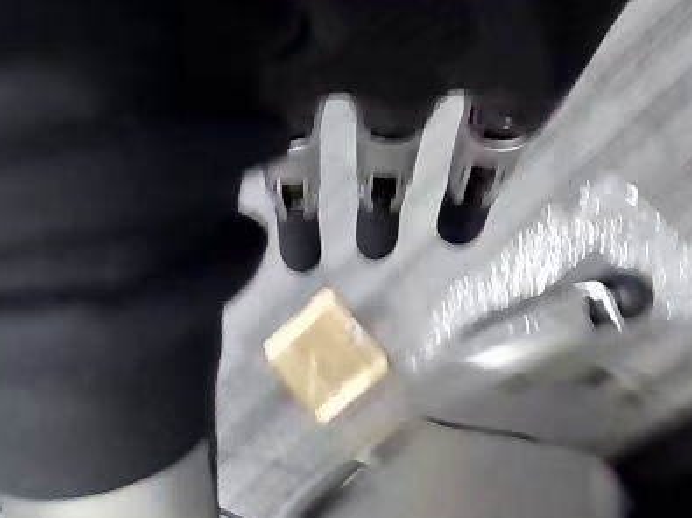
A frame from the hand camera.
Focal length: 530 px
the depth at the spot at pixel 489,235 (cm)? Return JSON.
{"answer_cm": 56.3}
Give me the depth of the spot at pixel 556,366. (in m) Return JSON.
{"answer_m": 0.204}
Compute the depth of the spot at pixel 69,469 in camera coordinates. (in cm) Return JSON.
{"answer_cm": 5.4}
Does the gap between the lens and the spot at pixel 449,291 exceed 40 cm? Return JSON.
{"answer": true}
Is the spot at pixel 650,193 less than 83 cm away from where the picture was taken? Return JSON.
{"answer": true}
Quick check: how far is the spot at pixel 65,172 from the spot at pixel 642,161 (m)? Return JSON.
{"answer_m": 0.599}
